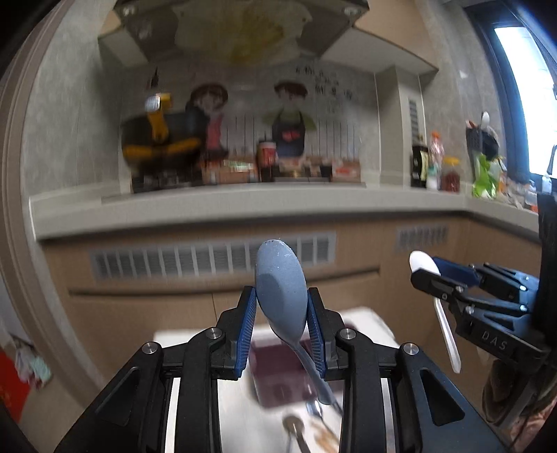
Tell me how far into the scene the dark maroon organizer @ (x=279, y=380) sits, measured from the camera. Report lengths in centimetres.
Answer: Maybe 24.2 centimetres.
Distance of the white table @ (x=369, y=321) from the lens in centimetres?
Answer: Its depth is about 49.3 centimetres.
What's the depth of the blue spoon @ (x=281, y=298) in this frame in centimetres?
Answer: About 11.1 centimetres.
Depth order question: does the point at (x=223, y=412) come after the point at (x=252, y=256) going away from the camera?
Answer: Nope.
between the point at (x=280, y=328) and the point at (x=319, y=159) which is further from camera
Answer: The point at (x=319, y=159) is the farther one.
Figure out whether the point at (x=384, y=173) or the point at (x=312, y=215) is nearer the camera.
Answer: the point at (x=312, y=215)
